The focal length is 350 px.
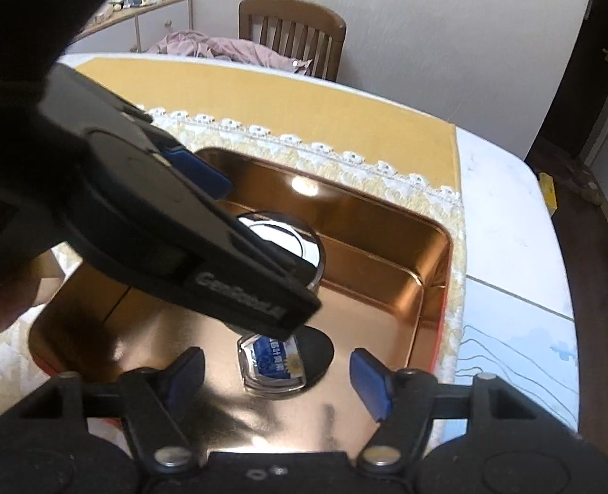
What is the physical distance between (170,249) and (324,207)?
179 mm

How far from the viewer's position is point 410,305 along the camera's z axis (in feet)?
0.783

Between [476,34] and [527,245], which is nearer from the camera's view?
[527,245]

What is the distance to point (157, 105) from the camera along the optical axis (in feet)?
1.325

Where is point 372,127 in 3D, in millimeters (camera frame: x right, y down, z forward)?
(83, -144, 405)

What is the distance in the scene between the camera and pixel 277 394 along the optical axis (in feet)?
0.620

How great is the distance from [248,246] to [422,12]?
1121mm

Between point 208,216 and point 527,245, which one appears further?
point 527,245

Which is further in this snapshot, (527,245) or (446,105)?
(446,105)

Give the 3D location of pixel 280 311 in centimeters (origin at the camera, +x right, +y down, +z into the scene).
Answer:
(-0.7, 1.9, 10.3)

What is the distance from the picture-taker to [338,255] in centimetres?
25.6

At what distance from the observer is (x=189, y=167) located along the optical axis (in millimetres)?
184

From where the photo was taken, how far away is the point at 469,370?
0.217 metres

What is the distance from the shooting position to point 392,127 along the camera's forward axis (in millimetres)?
414

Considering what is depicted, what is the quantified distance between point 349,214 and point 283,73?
35.5 centimetres

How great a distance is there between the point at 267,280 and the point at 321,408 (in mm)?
126

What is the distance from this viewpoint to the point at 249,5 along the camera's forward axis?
973 millimetres
